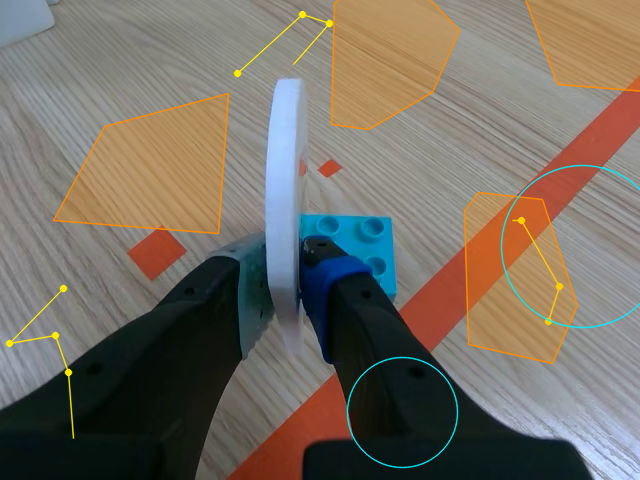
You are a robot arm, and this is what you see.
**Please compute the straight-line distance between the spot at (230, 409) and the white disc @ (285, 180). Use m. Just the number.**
0.098

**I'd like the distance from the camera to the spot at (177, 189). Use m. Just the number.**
0.190

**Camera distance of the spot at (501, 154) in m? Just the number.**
0.202

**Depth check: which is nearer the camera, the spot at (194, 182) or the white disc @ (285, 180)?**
white disc @ (285, 180)

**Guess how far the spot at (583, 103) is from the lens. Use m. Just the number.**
0.222

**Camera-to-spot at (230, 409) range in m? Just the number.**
0.140

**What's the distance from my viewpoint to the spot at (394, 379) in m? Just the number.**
0.062

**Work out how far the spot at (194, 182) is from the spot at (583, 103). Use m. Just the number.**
0.220

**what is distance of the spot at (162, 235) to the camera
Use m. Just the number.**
0.177

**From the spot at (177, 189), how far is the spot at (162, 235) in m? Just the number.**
0.026

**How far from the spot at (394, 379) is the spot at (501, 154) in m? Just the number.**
0.175

